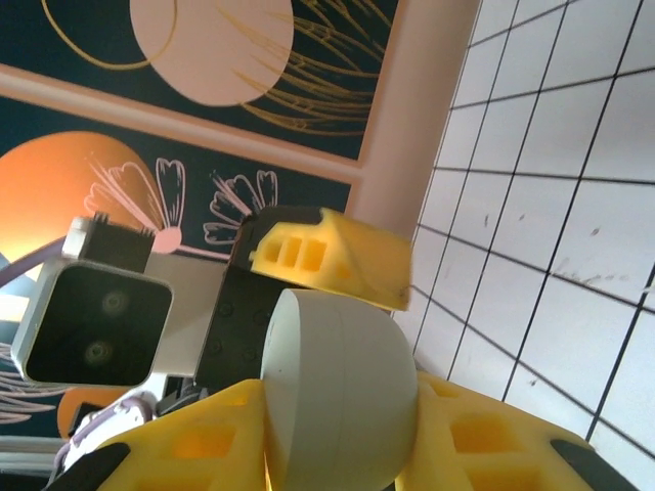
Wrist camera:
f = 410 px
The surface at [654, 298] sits 0.316 meters from the camera.
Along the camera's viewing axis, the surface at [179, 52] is 0.637 meters out.
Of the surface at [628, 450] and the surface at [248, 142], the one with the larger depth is the surface at [248, 142].
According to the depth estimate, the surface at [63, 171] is 0.629 meters from the camera.
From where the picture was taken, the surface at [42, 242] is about 0.641 meters away.
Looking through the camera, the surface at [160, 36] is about 0.625 meters away.
